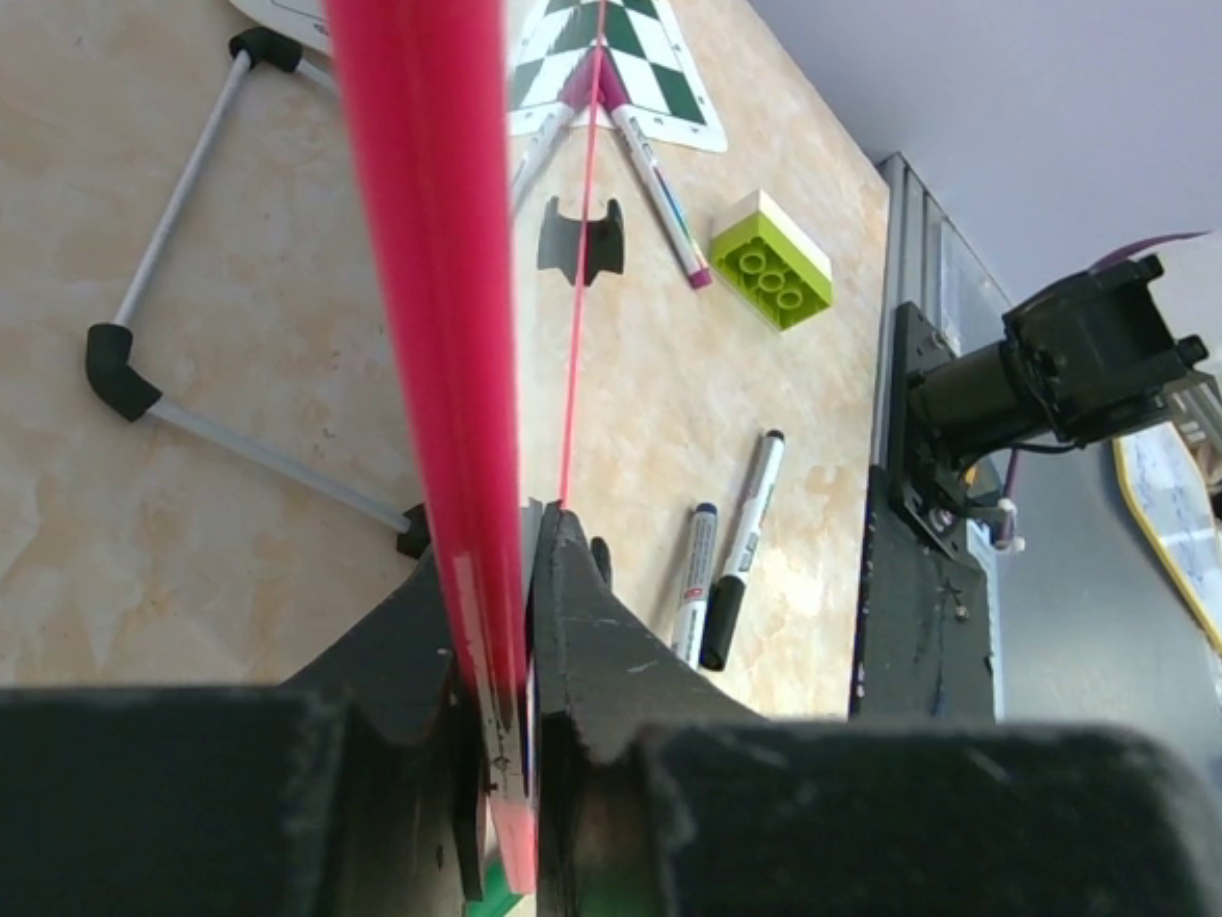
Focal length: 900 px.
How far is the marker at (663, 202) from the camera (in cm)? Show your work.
True span ≈ 12.3 cm
Endpoints: (603, 73), (703, 286)
Span in pixels = √((703 - 603)² + (286 - 73)²) = 235 px
Distance from the camera = focal length · true span / span in pixels = 900 · 12.3 / 235 = 47.1 cm
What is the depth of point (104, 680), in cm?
20.1
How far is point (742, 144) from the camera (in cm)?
56.1
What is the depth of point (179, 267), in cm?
25.5
